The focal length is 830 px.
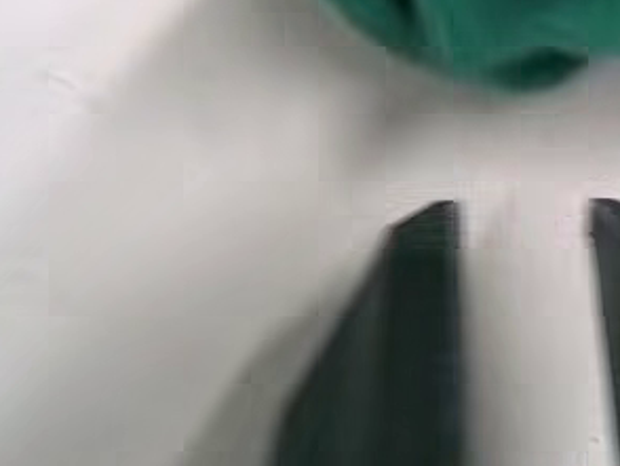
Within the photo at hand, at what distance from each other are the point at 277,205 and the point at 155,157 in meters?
0.021

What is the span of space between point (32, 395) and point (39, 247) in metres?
0.022

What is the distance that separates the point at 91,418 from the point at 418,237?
56 mm

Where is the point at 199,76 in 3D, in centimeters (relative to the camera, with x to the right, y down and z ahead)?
(-1.9, -2.7, 14.5)

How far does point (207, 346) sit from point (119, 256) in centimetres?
2.0

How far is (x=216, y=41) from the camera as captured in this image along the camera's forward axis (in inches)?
5.85

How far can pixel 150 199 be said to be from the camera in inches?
5.30

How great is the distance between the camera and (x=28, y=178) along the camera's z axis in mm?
135

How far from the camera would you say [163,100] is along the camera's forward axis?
14.3 centimetres

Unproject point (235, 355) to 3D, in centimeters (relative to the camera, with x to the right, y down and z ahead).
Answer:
(-1.0, 1.7, 12.3)

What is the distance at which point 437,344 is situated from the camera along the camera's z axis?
7.0 centimetres

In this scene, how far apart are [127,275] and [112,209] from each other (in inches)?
0.44

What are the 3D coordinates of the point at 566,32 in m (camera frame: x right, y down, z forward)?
(0.033, -0.026, 0.103)

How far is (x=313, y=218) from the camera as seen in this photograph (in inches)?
5.29

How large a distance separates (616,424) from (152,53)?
9.9 cm

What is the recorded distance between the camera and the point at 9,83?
0.142 meters

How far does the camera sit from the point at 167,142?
139 mm

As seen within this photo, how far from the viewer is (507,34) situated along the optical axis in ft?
0.332
